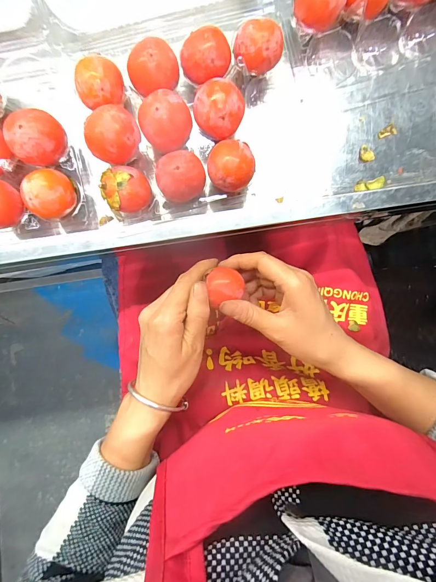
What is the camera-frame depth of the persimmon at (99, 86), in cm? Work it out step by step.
Opposite edges: (92, 54), (92, 110)
True size parallel to the image plane ≈ 4.7 cm
Size in the image = 110 - 54 = 56 px
Focal length ≈ 310 px
Depth = focal length × true size / size in the image = 310 × 4.7 / 56 = 26.0 cm
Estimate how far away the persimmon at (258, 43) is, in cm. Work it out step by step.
Opposite edges: (259, 18), (259, 76)
True size parallel to the image plane ≈ 4.9 cm
Size in the image = 76 - 18 = 58 px
Depth = focal length × true size / size in the image = 310 × 4.9 / 58 = 26.2 cm
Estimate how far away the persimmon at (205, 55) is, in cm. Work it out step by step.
Opposite edges: (203, 26), (203, 83)
True size parallel to the image plane ≈ 4.9 cm
Size in the image = 83 - 26 = 57 px
Depth = focal length × true size / size in the image = 310 × 4.9 / 57 = 26.6 cm
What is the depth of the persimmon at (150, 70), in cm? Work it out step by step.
Opposite edges: (147, 37), (147, 96)
True size parallel to the image plane ≈ 5.0 cm
Size in the image = 96 - 37 = 59 px
Depth = focal length × true size / size in the image = 310 × 5.0 / 59 = 26.3 cm
